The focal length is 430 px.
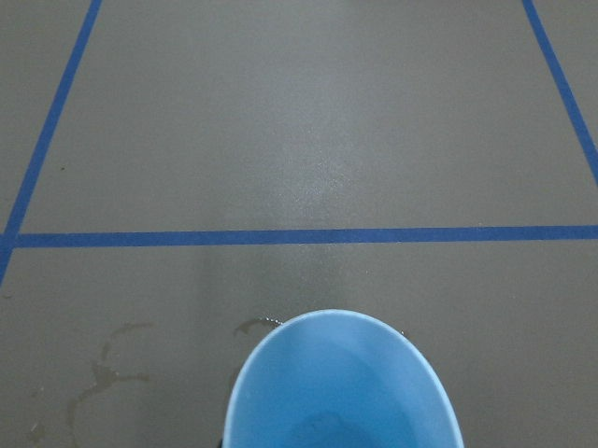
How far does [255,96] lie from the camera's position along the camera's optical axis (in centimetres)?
33.5

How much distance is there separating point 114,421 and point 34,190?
6.58 inches

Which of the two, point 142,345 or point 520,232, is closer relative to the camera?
point 142,345

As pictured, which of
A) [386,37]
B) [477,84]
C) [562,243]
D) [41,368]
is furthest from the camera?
[386,37]

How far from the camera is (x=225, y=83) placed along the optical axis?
1.122 feet

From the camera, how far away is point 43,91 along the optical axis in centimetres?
33.9

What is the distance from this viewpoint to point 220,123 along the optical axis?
12.70 inches

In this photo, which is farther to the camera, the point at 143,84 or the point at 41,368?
the point at 143,84

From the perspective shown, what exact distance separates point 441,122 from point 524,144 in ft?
0.199

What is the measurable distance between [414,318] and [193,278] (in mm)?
134

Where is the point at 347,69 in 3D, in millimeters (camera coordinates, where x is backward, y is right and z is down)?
(-349, 39, -124)

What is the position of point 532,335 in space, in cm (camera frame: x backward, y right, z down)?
(-24.7, 13.3, 6.5)

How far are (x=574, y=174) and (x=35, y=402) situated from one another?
365mm

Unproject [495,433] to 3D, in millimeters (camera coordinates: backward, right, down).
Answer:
(-222, 102, 110)

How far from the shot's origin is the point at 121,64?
35.3cm

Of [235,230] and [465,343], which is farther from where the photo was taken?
[235,230]

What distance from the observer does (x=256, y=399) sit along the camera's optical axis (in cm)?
14.1

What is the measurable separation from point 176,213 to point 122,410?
12.1 centimetres

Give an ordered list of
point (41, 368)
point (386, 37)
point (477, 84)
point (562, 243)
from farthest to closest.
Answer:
point (386, 37)
point (477, 84)
point (562, 243)
point (41, 368)

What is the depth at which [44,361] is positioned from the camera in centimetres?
24.1

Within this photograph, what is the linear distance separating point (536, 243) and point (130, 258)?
258 mm

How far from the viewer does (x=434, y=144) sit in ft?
1.026

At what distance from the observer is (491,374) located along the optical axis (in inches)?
9.31
